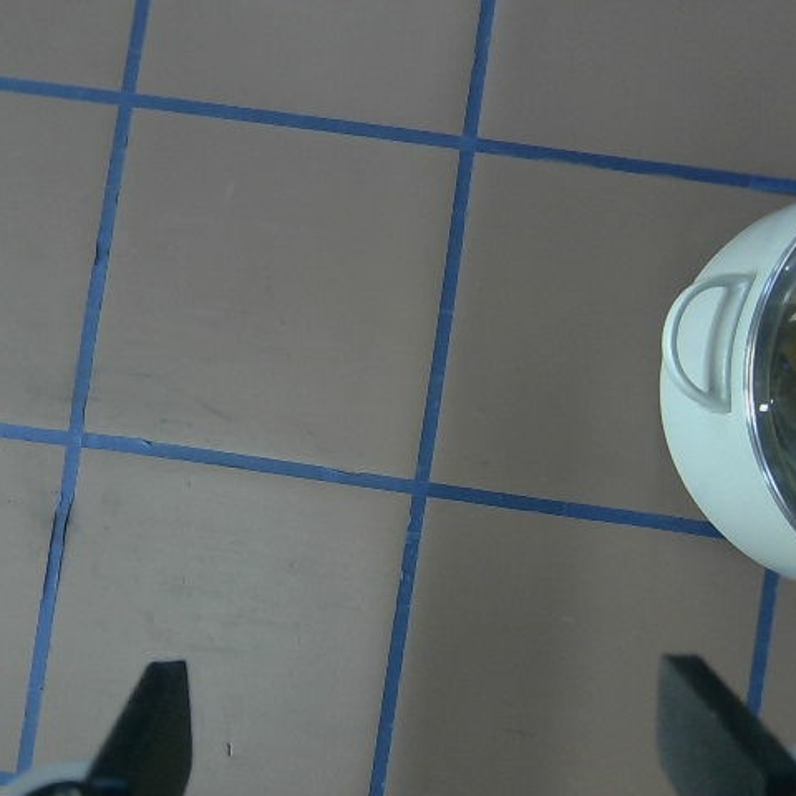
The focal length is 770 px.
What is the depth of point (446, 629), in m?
0.517
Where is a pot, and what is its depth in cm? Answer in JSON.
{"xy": [775, 431], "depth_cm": 38.9}
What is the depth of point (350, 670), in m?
0.518
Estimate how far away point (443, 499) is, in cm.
52.0
